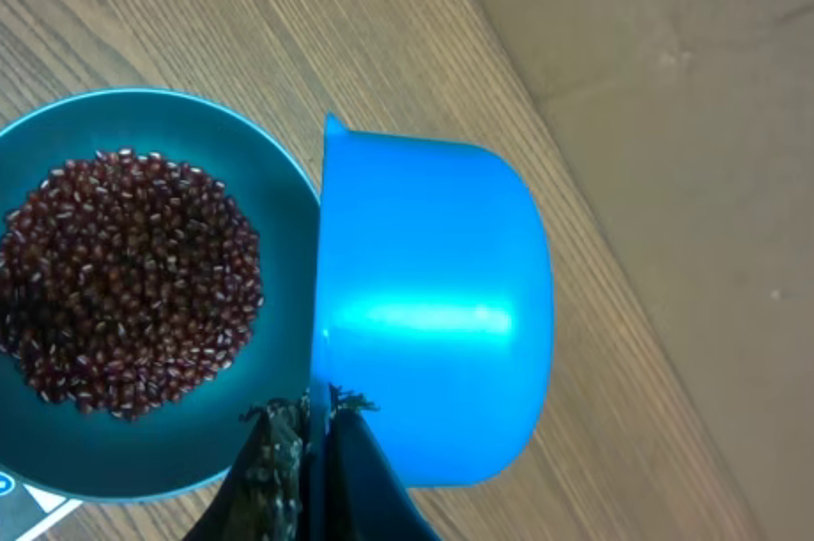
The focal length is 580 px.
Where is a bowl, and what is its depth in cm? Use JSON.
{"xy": [96, 458], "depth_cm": 24.9}
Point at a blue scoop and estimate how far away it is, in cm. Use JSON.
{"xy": [434, 308], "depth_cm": 10.2}
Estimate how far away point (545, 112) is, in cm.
46.9
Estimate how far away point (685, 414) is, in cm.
52.8
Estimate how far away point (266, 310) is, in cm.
30.2
